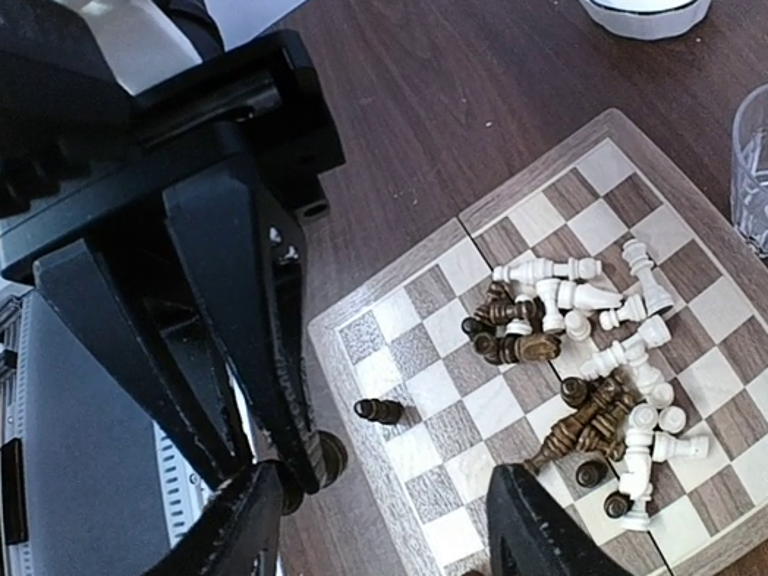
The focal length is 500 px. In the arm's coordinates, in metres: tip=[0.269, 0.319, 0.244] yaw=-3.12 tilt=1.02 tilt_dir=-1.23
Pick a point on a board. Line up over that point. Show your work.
Board: at (751, 370)
Spot straight below the gripper: (552, 479)
Offset right in the image: about 0.129 m
Offset up in the image: about 0.039 m
Image right, in the arm's axes = (cos(yaw), sin(yaw)) = (cos(-3.12), sin(-3.12)) = (-1.000, -0.022)
Image up, in the arm's axes = (-sin(yaw), cos(yaw)) = (0.022, -1.000)
Move = offset right * image right + offset up * image up = 0.129 * (-1.000, -0.022) + 0.039 * (0.022, -1.000) = (-0.128, -0.042) m
Goal = tip + move = (0.269, 0.319) + (-0.128, -0.042) = (0.141, 0.277) m
Distance to move = sqrt((-0.128)^2 + (-0.042)^2) = 0.135 m
Lined up before the move (within 0.02 m)? 0.135 >= 0.02, so no
